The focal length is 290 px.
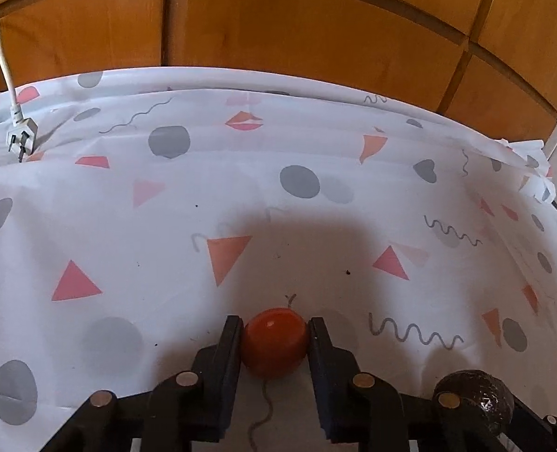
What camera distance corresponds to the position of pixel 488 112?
0.367 m

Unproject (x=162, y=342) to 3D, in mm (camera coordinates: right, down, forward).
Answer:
(-50, 50, 110)

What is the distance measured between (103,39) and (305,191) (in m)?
0.283

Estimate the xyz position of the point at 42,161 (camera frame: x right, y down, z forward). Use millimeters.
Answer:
(-171, -51, 153)

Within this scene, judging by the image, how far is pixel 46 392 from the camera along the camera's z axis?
0.075 m

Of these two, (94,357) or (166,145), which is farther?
(166,145)

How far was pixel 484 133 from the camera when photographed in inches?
15.77

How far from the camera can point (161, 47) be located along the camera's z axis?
0.835 feet

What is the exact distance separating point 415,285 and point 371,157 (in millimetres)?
119

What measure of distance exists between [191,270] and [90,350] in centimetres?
6.5

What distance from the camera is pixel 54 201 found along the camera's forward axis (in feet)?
0.457

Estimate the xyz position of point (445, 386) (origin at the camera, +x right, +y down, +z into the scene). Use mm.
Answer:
(78, 72, 101)

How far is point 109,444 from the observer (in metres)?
0.046

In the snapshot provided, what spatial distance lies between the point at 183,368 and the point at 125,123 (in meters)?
0.214

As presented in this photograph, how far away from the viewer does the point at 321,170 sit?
0.218m

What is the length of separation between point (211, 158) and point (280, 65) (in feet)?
0.588

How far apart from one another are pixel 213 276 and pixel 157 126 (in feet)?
0.500

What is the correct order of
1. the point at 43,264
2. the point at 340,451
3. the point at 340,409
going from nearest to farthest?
the point at 340,409 < the point at 340,451 < the point at 43,264

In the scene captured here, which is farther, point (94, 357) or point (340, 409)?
point (94, 357)

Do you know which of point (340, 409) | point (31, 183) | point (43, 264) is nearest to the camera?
point (340, 409)

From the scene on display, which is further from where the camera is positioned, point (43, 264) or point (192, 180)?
point (192, 180)

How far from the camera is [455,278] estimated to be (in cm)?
17.6

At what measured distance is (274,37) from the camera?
0.272 meters
